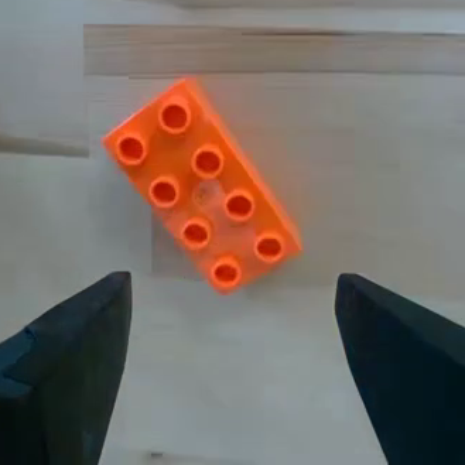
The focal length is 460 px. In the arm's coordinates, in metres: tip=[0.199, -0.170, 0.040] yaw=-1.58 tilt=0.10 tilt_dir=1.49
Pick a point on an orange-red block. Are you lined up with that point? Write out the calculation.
Orange-red block: pixel (202, 204)
Where the gripper would land: (243, 235)
Gap right in the image: about -0.013 m
Gap up in the image: about 0.010 m
Image right, in the arm's axes = (cos(yaw), sin(yaw)) = (cos(-1.58), sin(-1.58)) = (-0.009, -1.000)
Image up, in the arm's axes = (-sin(yaw), cos(yaw)) = (1.000, -0.009)
Move = gap right * image right + gap up * image up = -0.013 * (-0.009, -1.000) + 0.010 * (1.000, -0.009) = (0.010, 0.013) m
New position = tip + move = (0.199, -0.170) + (0.010, 0.013) = (0.209, -0.157) m
Distance to move = sqrt(0.010^2 + 0.013^2) = 0.016 m
Lined up (within 0.02 m)? 0.016 < 0.02, so yes
